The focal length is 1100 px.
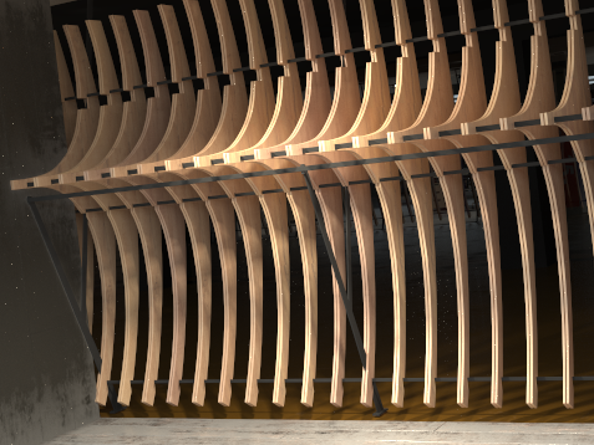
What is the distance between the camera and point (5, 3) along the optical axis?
6449 mm

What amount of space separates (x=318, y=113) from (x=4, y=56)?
1.88 m

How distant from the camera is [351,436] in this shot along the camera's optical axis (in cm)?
584

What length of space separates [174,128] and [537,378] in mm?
2539

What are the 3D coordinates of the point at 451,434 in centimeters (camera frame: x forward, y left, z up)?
(568, -78, -107)

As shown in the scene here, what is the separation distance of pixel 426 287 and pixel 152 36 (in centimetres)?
232

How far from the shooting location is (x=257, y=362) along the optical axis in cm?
655

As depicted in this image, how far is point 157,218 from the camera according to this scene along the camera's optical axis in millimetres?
7033

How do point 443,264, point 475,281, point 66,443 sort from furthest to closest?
point 443,264 > point 475,281 > point 66,443

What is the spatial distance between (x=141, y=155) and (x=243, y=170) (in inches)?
29.6

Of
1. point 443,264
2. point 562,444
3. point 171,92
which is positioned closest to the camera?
point 562,444

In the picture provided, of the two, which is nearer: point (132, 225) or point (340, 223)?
point (340, 223)

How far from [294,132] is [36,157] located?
166 centimetres

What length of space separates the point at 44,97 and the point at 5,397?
1.84 meters

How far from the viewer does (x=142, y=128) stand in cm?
696

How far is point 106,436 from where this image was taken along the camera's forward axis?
6.43 meters

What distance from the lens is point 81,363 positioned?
22.4 ft

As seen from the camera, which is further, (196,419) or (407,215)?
(407,215)

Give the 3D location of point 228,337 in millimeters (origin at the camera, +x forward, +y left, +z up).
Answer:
(6635, 413, -690)

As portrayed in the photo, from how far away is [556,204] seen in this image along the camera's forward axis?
5.74 metres

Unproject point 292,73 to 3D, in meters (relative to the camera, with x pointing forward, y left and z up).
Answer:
(6.45, 0.03, 0.87)

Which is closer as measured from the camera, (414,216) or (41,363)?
(41,363)

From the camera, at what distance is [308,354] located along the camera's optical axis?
6365mm
